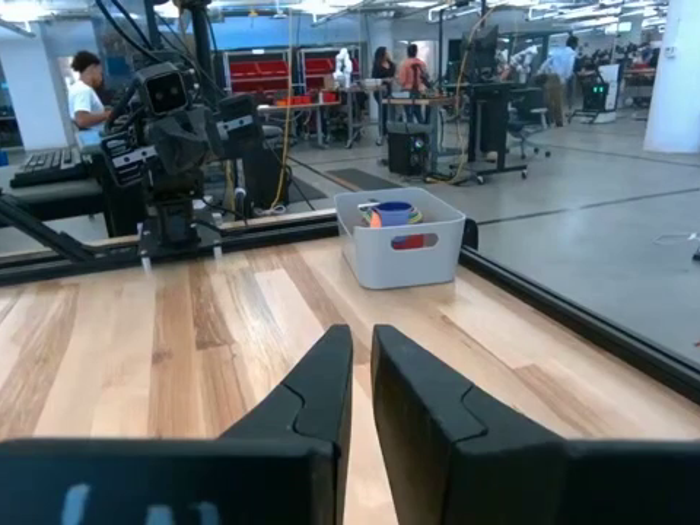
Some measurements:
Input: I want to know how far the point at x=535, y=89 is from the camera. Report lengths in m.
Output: approximately 4.852 metres
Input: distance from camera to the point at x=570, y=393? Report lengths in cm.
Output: approximately 38.4 centimetres
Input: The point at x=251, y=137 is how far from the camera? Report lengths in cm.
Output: approximately 58.0 centimetres
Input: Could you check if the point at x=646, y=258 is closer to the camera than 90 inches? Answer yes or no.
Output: no
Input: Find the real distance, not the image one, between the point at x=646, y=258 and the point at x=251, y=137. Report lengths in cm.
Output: approximately 337.4 centimetres
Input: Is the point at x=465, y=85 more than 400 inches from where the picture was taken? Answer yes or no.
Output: no
